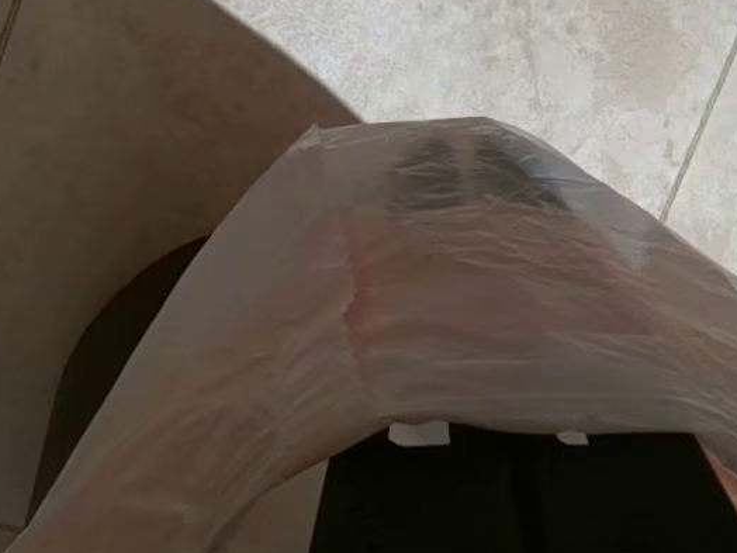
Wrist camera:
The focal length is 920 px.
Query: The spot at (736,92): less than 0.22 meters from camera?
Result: no
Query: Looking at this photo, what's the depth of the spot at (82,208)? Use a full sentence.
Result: In camera coordinates, the spot at (82,208) has a depth of 376 millimeters.
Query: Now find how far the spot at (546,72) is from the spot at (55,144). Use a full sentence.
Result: Between the spot at (55,144) and the spot at (546,72), the distance is 216 millimeters.
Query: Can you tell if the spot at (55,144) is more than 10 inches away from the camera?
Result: yes
